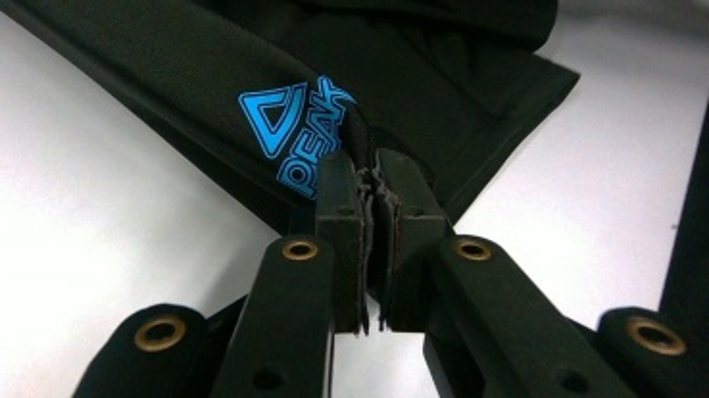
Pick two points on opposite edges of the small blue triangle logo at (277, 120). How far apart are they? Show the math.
Actual span ≈ 1.8 cm
Edge pixels: (272, 92), (282, 147)
Span in the image = √((282 − 272)² + (147 − 92)²) = 56 px
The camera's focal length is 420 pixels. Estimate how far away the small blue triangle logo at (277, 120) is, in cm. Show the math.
Depth = focal length × actual span ÷ span in the image = 420 × 1.8 ÷ 56 = 13.5 cm
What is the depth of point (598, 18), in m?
0.226
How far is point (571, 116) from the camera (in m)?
0.196
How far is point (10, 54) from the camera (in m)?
0.201
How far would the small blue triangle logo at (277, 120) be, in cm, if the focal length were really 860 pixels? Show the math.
Depth = focal length × actual span ÷ span in the image = 860 × 1.8 ÷ 56 = 27.6 cm
